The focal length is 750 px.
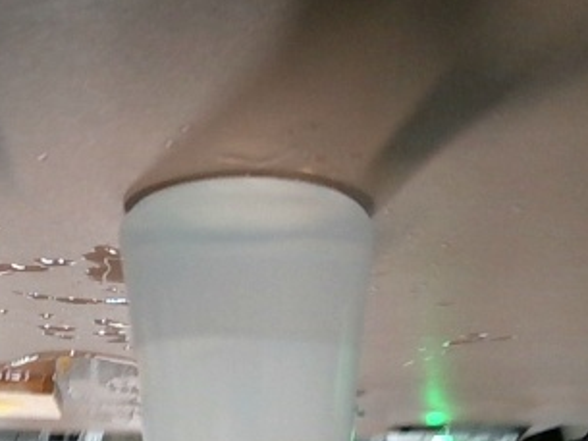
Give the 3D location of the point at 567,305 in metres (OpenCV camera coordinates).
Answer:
(0.121, 0.038, 0.356)

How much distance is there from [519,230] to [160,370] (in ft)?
0.394

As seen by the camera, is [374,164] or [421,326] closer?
[374,164]

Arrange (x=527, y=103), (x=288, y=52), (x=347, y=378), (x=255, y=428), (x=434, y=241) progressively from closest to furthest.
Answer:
(x=288, y=52) < (x=527, y=103) < (x=255, y=428) < (x=347, y=378) < (x=434, y=241)

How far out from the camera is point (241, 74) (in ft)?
0.462

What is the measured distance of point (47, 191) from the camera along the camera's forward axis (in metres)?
0.197

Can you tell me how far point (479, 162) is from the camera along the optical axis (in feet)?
0.618

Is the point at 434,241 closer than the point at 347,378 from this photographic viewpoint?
No

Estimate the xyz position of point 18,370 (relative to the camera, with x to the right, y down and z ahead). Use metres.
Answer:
(-0.220, 0.120, 0.573)

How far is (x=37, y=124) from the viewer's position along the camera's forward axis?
156 millimetres

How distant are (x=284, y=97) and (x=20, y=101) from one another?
2.12 inches

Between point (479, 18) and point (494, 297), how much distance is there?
22.5 centimetres

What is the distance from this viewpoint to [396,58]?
0.455ft

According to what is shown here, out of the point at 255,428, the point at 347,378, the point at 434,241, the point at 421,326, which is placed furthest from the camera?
the point at 421,326

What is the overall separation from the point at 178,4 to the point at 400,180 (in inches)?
3.69

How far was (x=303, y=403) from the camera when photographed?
188 mm

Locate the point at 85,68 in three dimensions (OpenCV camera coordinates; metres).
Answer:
(-0.039, -0.029, 0.135)

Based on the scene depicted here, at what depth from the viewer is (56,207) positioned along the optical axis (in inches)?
8.18

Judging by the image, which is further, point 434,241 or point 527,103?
point 434,241

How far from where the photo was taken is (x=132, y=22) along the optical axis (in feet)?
0.400

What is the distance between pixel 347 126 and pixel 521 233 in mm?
104

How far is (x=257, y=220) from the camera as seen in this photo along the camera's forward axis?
0.194 metres

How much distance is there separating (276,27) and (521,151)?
0.080m
